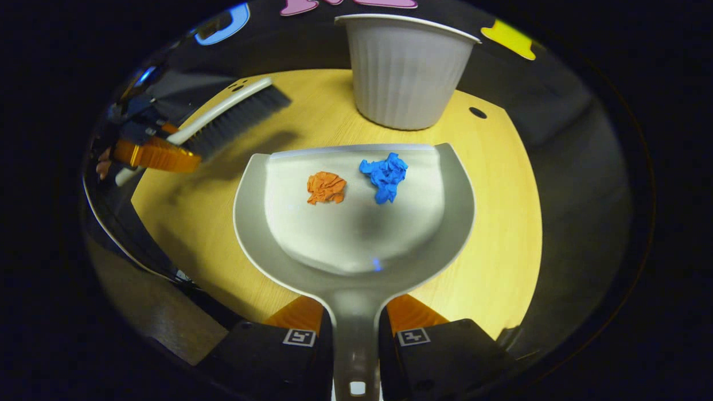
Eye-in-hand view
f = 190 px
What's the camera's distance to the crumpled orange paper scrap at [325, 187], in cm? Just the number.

17.9

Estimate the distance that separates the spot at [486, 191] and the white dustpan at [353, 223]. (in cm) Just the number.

19.2

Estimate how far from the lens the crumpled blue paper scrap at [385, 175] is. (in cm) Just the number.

17.5

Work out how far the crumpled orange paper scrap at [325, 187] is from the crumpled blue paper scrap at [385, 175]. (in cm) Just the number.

6.0

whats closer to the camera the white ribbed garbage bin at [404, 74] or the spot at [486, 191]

white ribbed garbage bin at [404, 74]

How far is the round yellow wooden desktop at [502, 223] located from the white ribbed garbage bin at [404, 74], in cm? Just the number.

24.2

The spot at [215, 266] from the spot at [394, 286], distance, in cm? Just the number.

22.3

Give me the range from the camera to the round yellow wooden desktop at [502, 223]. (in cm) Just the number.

18.5

